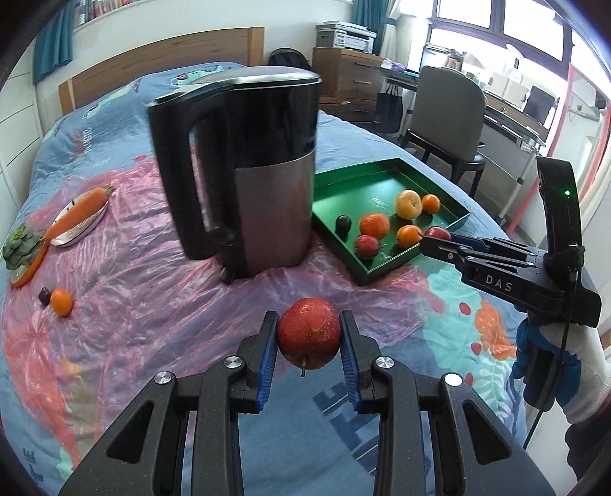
[request] What depth would a depth sensor at the camera report for the point at column 332, row 180? I need it in centimetres.
[reply] 44.0
[request] Tell me which of the point at column 377, row 262 and the point at column 194, row 221 sits nearer to the lens.
[reply] point at column 194, row 221
[request] Estimate the distance from the camera to the point at column 375, row 423. I need it in centimetres.
[reply] 19.2
[request] Tell me the distance from the viewpoint to the point at column 354, row 194. I need it in centimetres.
[reply] 42.9
[request] How far are the point at column 375, row 423 and the point at column 194, row 221 from each other? I need it in centimetres.
[reply] 25.8
[request] So which is further, the point at column 188, row 138 or the point at column 298, row 289?
[reply] point at column 298, row 289
[request] How far is the point at column 354, row 194 located from the point at column 298, row 289? I need it in centimetres.
[reply] 24.3
[request] How far apart are the point at column 188, row 138 and the point at column 377, row 262 in real space, point to point? I need it in centimetres.
[reply] 28.2
